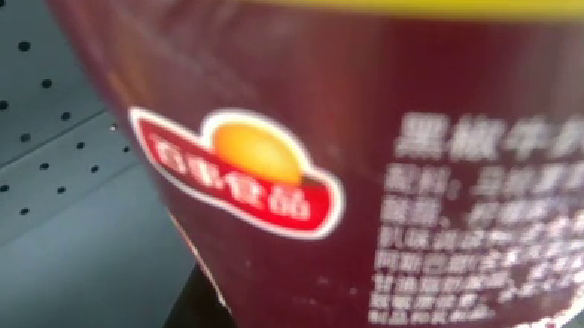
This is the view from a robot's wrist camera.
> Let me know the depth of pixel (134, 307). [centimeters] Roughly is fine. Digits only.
29
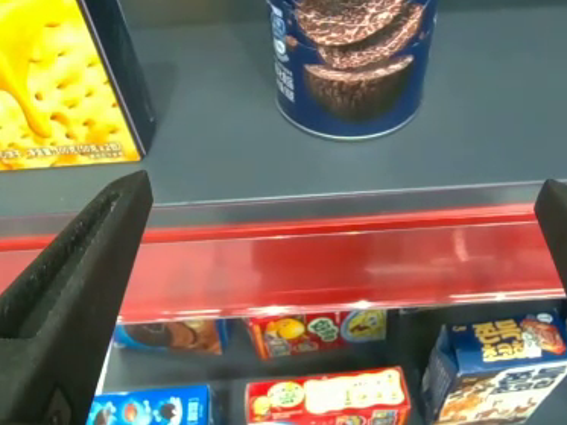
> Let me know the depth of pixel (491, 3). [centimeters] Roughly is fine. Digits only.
26
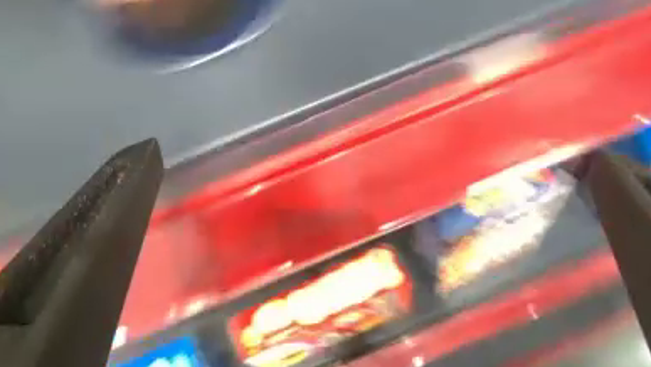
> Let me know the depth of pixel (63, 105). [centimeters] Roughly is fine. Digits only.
17
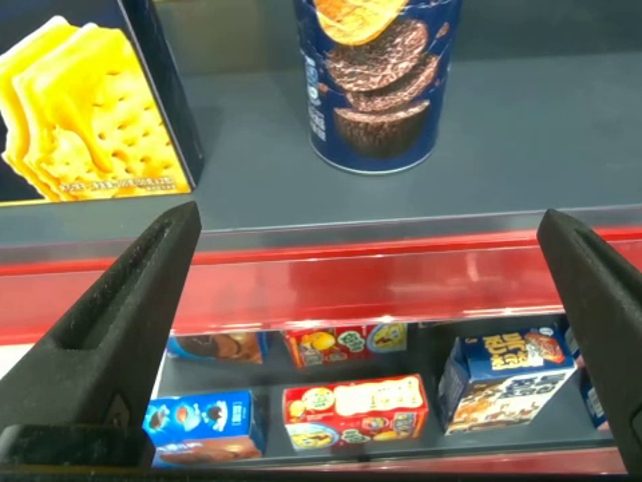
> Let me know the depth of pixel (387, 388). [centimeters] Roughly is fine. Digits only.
46
